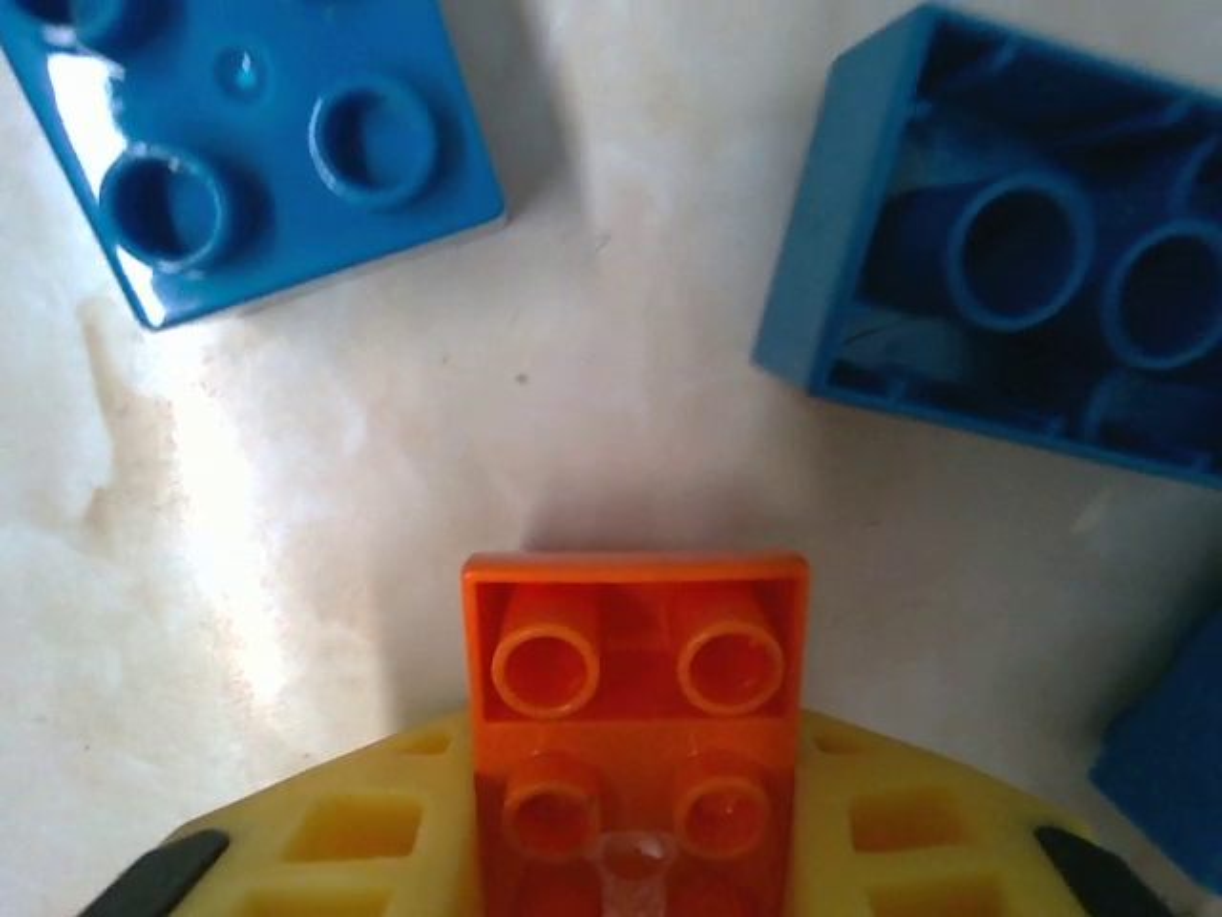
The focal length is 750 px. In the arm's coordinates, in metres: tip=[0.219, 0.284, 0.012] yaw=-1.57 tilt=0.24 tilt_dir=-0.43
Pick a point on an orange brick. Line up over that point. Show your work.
Orange brick: at (636, 669)
Spot straight below the gripper: (616, 750)
Gap right in the picture ~ 0.000 m
Gap up in the picture ~ 0.020 m
Picture right, in the arm's axes = (cos(yaw), sin(yaw)) = (cos(-1.57), sin(-1.57)) = (0.001, -1.000)
Picture up, in the arm's axes = (-sin(yaw), cos(yaw)) = (1.000, 0.001)
Move = gap right * picture right + gap up * picture up = 0.000 * (0.001, -1.000) + 0.020 * (1.000, 0.001) = (0.020, 0.000) m
Target = tip + move = (0.219, 0.284) + (0.020, 0.000) = (0.239, 0.284) m
Distance to move = sqrt(0.020**2 + 0.000**2) = 0.02000 m
Lined up before moving (within 0.02 m)? 0.02000 >= 0.02, so no
